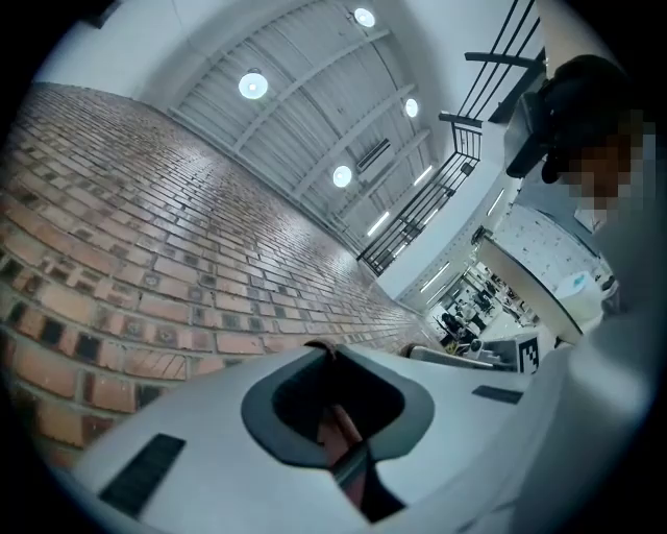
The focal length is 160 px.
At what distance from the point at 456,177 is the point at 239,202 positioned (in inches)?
198.09

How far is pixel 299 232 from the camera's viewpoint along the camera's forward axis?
170.3cm

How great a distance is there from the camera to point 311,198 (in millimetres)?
4263

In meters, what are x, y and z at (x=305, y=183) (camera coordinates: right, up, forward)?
(-0.709, 2.151, 3.853)

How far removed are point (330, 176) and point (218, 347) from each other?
15.372 ft

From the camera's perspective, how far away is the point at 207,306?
0.315 m

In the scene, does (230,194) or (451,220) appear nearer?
(230,194)

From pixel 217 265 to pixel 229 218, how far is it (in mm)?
415

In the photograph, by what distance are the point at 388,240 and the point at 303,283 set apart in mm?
3666

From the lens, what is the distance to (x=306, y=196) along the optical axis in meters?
4.155

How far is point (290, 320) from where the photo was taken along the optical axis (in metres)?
0.510

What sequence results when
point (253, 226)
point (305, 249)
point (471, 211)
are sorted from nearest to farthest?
point (253, 226), point (305, 249), point (471, 211)

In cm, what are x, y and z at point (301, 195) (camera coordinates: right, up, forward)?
(-84.5, 187.7, 404.0)

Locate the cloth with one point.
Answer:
(341, 430)

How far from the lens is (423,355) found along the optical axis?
0.455ft

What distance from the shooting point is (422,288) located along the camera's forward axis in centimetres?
408.9

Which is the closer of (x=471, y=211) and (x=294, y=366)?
(x=294, y=366)

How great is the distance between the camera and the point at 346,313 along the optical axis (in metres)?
0.916
